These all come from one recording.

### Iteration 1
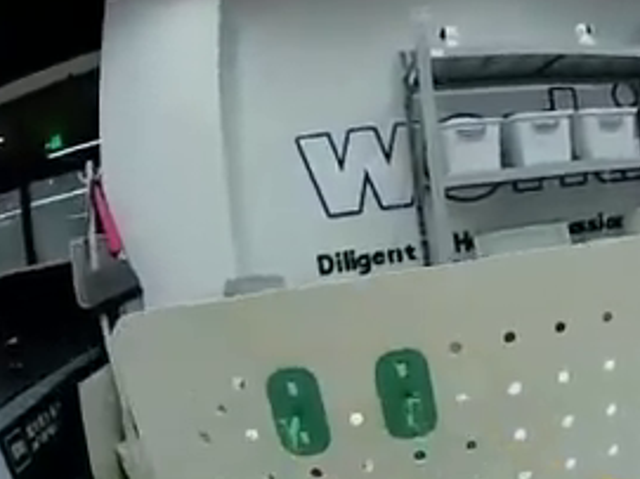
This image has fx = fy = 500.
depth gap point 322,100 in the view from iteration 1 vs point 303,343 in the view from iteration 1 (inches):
95.2
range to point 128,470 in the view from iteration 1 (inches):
89.2

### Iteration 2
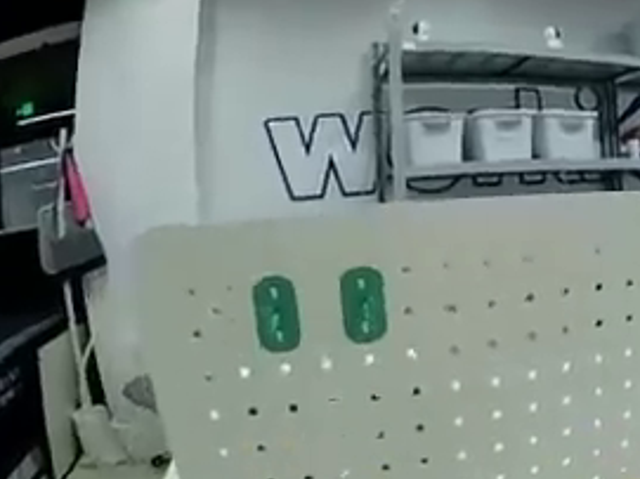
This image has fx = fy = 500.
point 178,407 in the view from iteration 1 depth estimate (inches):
9.1
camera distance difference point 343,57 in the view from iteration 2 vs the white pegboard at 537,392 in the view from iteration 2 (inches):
93.7
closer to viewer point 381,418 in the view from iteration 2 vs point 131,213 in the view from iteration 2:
point 381,418 in the view from iteration 2
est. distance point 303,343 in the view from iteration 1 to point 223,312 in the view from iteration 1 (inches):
1.6
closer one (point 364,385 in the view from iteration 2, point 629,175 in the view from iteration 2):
point 364,385 in the view from iteration 2
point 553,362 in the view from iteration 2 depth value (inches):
11.5
